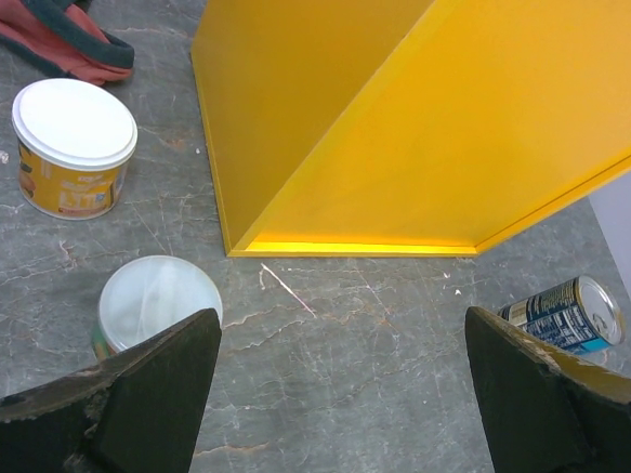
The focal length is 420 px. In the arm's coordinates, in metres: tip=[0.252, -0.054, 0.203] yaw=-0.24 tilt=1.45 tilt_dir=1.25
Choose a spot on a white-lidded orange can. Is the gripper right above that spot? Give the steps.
White-lidded orange can: at (76, 132)
Going straight down, the gripper lands at: (190, 412)
Error right in the image: about -0.114 m
Error up in the image: about 0.139 m
Image right, in the arm's axes = (cos(yaw), sin(yaw)) = (cos(-0.24), sin(-0.24)) = (0.971, -0.238)
Image up, in the arm's axes = (-sin(yaw), cos(yaw)) = (0.238, 0.971)
Move = error right * image right + error up * image up = -0.114 * (0.971, -0.238) + 0.139 * (0.238, 0.971) = (-0.078, 0.162) m
Target = tip + move = (0.252, -0.054) + (-0.078, 0.162) = (0.174, 0.108) m
Distance to move = sqrt((-0.078)^2 + 0.162^2) = 0.180 m
Lined up (within 0.02 m)? 0.180 >= 0.02, so no
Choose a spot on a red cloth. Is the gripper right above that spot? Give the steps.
Red cloth: at (16, 24)
Going straight down, the gripper lands at: (190, 412)
Error right in the image: about -0.182 m
Error up in the image: about 0.251 m
Image right, in the arm's axes = (cos(yaw), sin(yaw)) = (cos(-0.24), sin(-0.24)) = (0.971, -0.238)
Image up, in the arm's axes = (-sin(yaw), cos(yaw)) = (0.238, 0.971)
Move = error right * image right + error up * image up = -0.182 * (0.971, -0.238) + 0.251 * (0.238, 0.971) = (-0.117, 0.287) m
Target = tip + move = (0.252, -0.054) + (-0.117, 0.287) = (0.135, 0.233) m
Distance to move = sqrt((-0.117)^2 + 0.287^2) = 0.310 m
Lined up (within 0.02 m)? 0.310 >= 0.02, so no
